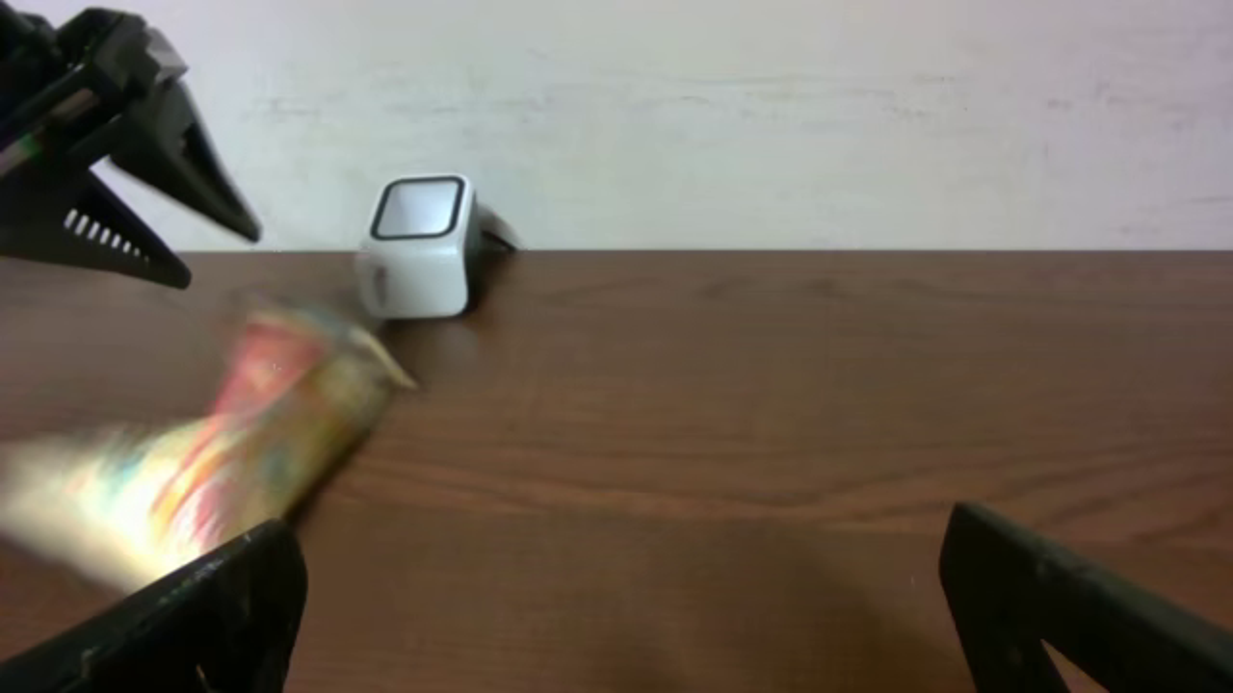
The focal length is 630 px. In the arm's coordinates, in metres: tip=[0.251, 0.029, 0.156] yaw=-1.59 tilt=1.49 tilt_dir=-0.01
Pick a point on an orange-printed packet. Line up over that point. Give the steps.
Orange-printed packet: pixel (126, 499)
Where the gripper would land: below the picture
Error right in the picture ≈ -0.252 m
Error up in the picture ≈ 0.164 m
Picture right, in the arm's axes = (cos(yaw), sin(yaw)) = (cos(-1.59), sin(-1.59)) = (-0.019, -1.000)
Picture up, in the arm's axes = (-sin(yaw), cos(yaw)) = (1.000, -0.019)
Move = error right × picture right + error up × picture up = -0.252 × (-0.019, -1.000) + 0.164 × (1.000, -0.019) = (0.169, 0.249) m
Target = tip + move = (0.251, 0.029) + (0.169, 0.249) = (0.420, 0.278) m
Length of the move = √(0.169² + 0.249²) = 0.301 m
Already lined up (within 0.02 m)? 0.301 ≥ 0.02, so no
